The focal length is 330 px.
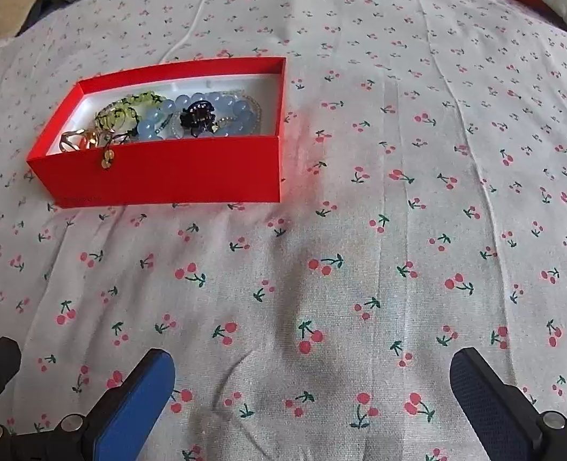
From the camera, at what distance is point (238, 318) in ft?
0.563

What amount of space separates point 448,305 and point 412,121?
6.39 inches

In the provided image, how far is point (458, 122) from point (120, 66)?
0.365 metres

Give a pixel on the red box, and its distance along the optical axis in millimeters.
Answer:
[175,172], 194 millimeters

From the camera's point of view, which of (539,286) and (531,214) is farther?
(531,214)

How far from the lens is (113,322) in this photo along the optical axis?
171mm

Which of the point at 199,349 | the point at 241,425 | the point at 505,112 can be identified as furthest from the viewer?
the point at 505,112

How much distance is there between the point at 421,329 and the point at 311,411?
0.074 m

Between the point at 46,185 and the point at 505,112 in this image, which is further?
the point at 505,112

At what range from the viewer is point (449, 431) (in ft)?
0.401

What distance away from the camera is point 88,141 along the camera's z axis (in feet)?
0.643

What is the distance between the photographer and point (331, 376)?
0.145 metres

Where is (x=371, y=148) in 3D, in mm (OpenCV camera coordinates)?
(65, -63, 237)

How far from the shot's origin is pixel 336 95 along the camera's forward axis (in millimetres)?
270

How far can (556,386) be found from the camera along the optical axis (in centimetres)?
12.7

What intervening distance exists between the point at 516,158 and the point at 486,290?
141mm

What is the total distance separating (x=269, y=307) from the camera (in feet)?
0.570

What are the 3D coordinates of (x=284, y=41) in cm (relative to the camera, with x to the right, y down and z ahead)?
(-0.4, -21.0, 32.3)
